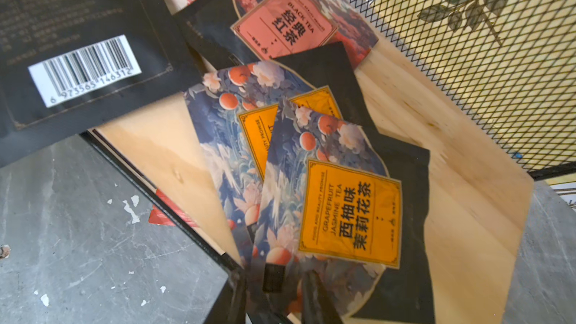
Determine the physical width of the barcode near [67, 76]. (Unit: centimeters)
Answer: 1.7 cm
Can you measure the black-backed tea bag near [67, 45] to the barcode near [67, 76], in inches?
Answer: 0.5 in
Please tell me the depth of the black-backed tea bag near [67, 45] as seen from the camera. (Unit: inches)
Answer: 3.9 in
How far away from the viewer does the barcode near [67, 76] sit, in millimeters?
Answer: 97 mm
